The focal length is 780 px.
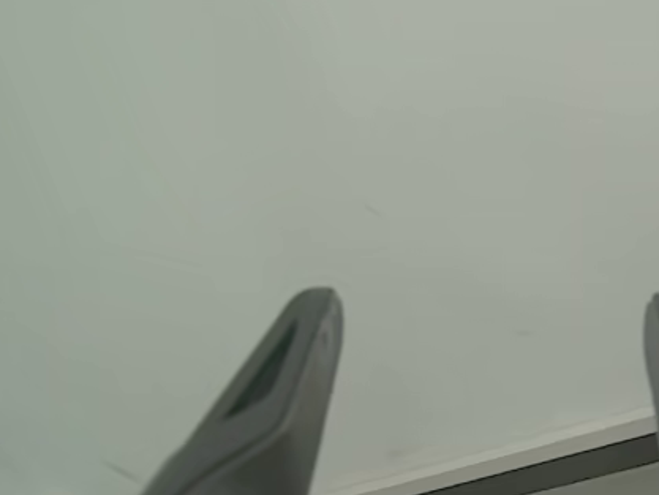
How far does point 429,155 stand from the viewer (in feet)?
2.190

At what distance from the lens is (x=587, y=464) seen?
0.777m

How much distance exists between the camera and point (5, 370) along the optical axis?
969 mm

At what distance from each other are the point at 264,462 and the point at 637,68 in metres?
0.571

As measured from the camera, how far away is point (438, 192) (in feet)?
2.236

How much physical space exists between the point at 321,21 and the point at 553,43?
0.188m

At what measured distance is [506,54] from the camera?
23.73 inches

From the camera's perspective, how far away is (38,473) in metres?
1.048

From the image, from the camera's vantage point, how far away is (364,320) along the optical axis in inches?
30.58

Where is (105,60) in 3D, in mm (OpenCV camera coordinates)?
(-189, -160, 722)

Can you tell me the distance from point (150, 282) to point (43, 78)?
0.704 ft

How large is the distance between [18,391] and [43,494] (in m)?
0.174

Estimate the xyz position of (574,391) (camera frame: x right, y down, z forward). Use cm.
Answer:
(24.3, 14.6, 74.4)

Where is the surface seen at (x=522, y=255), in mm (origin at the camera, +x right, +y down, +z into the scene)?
(173, 7, 686)

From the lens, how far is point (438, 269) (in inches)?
28.35

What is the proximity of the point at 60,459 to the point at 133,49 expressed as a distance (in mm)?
554

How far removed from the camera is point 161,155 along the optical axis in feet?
2.475
